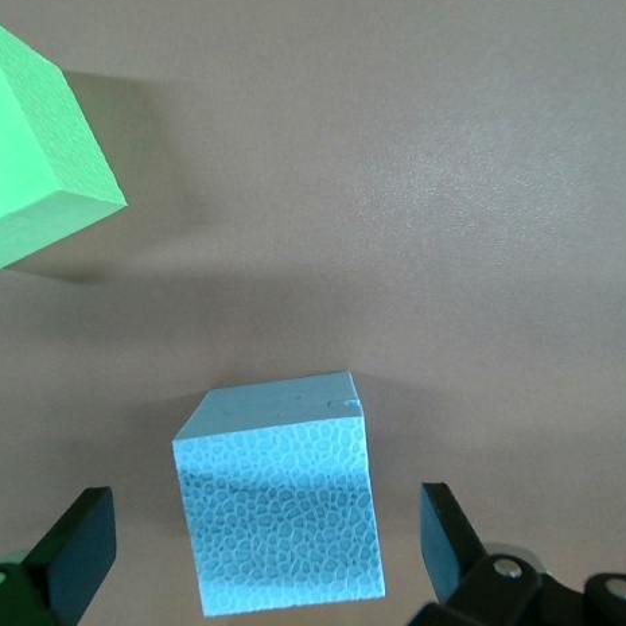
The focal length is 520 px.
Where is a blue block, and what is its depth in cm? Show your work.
Pixel: (269, 457)
Edge pixels: (184, 506), (369, 483)
Size in the image = sqrt((369 - 184)^2 + (506 - 483)^2) = 186 px
Real size ≈ 5.8 cm
Depth = focal length * real size / size in the image = 520 * 5.8 / 186 = 16.2 cm
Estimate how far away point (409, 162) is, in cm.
20.5
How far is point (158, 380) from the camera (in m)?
0.22
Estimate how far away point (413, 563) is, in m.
0.23
